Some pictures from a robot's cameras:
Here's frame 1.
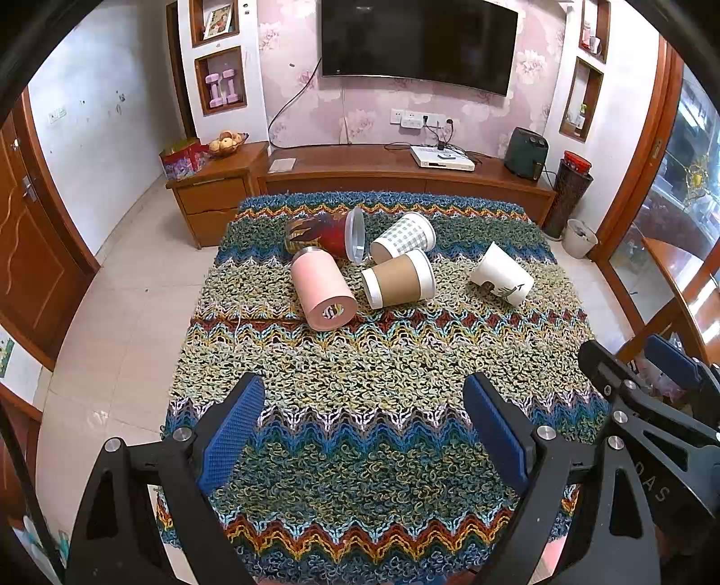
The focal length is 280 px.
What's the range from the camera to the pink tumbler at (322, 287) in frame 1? 0.323 m
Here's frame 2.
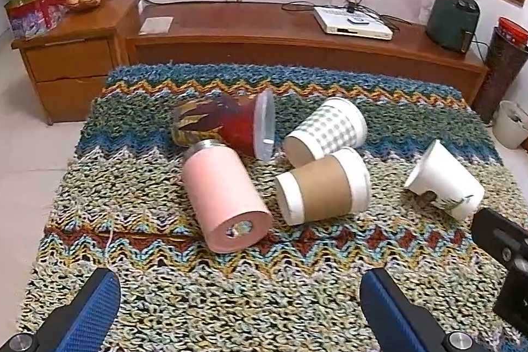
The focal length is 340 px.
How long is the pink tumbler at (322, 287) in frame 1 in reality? 0.113 m
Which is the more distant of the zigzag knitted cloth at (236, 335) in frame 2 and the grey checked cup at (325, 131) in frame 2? the grey checked cup
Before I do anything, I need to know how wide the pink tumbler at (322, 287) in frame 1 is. 0.061 m
